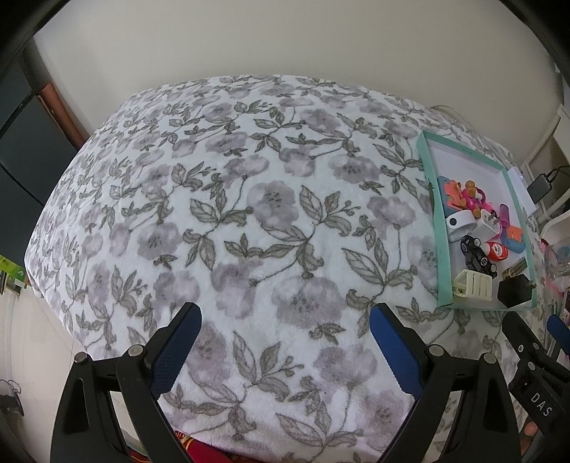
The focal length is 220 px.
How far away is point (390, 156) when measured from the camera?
0.300m

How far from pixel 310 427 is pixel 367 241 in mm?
221

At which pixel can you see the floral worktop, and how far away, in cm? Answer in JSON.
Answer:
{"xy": [232, 214], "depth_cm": 27.2}

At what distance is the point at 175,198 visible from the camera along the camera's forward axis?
29.0cm

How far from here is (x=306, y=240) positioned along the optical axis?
0.252 meters

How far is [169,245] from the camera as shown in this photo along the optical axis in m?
0.260

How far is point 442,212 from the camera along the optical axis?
0.222 meters

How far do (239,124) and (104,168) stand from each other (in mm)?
330

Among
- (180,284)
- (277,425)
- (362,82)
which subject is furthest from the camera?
(362,82)

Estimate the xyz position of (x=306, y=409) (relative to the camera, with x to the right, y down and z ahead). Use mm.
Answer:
(23, 168, 176)

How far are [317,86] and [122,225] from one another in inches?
19.02

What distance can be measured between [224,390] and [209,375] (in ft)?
0.077

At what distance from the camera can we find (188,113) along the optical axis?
1.275 ft

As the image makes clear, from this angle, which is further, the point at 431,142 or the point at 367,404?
the point at 431,142

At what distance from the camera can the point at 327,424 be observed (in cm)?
16.7

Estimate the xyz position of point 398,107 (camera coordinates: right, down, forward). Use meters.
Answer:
(0.248, -0.299, 0.361)

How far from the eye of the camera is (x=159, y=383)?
0.060 metres

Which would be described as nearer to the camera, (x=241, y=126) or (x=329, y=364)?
(x=329, y=364)
